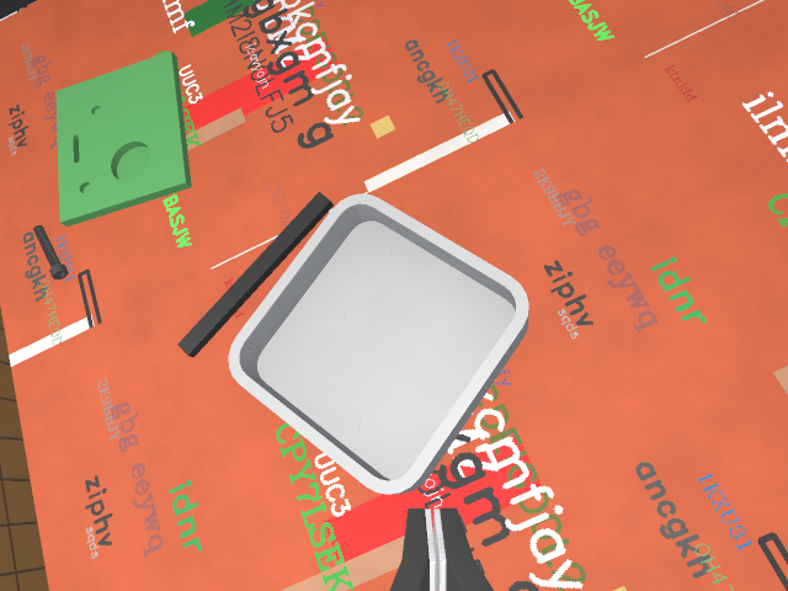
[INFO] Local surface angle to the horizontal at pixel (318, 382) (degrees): 0
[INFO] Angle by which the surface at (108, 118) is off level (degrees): 0
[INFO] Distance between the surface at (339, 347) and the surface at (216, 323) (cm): 10
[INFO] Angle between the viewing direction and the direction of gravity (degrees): 21
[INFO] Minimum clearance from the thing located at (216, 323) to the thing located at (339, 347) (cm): 2
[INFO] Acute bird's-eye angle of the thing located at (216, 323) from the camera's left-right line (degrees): 47
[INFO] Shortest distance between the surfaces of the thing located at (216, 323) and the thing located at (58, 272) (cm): 13
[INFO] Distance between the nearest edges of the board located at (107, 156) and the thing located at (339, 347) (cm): 14
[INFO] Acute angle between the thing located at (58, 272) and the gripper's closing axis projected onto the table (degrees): 57
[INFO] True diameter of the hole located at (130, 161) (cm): 4
